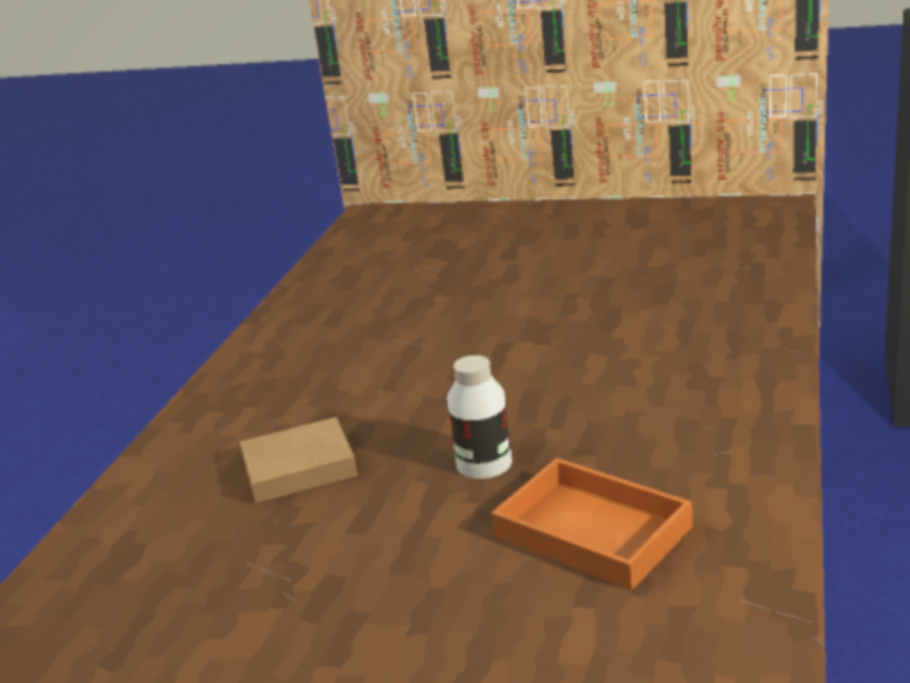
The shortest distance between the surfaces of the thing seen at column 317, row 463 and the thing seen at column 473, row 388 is 88 millimetres.
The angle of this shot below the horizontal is 27°.
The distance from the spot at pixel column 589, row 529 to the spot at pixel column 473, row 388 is 151 millimetres.
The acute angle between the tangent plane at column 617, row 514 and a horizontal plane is 0°.
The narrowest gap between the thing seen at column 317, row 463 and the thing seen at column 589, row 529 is 159 millimetres.
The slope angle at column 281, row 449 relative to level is 0°.
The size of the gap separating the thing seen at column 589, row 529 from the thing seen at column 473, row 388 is 49 millimetres.
